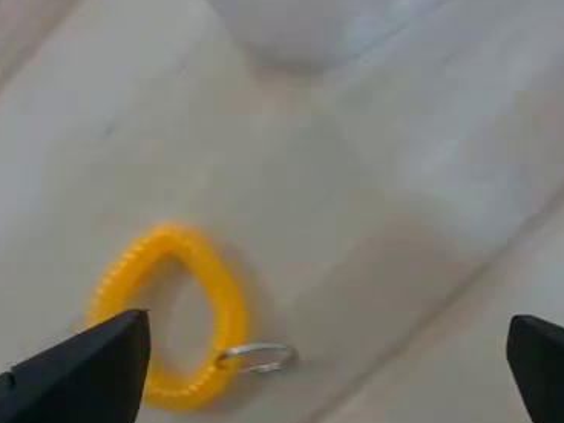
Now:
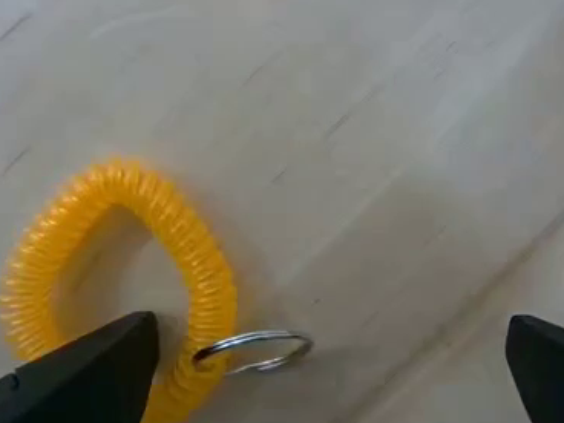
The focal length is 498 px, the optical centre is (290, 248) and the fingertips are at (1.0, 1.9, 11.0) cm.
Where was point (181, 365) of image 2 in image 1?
[207, 365]
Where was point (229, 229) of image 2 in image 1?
[246, 268]
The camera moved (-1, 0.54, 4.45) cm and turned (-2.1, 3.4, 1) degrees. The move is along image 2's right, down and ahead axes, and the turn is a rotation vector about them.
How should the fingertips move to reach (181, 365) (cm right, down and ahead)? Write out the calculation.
Match in image 1: (207, 365)
Lens distortion: small
Without the rotation = (207, 365) rotated by (2.1, -3.4, -1) degrees = (179, 349)
Disparity in y = 349 − 365 = -16 px
Pixels from centre = 349 − 248 = 101 px
Depth = (focal length × move down − pixels from centre × move ahead) ÷ disparity = (498 × 0.54 − 101 × 4.45) ÷ (-16) = (268.92 − 449.45) ÷ (-16) = -180.53 ÷ (-16) = 11.3 cm
Right of the camera = (x − centre x) × depth ÷ focal length = (181 − 290) × 11.3 ÷ 498 = -2.5 cm
Down from the camera = (y − centre y) × depth ÷ focal length = (365 − 248) × 11.3 ÷ 498 = 2.7 cm
From the fingertips = (right, down, depth) − fingertips = (-2.5, 2.7, 11.3) − (1.0, 1.9, 11.0) = (-3.5, 0.8, 0.3) cm
Would the fingertips close on that exact spot? maybe
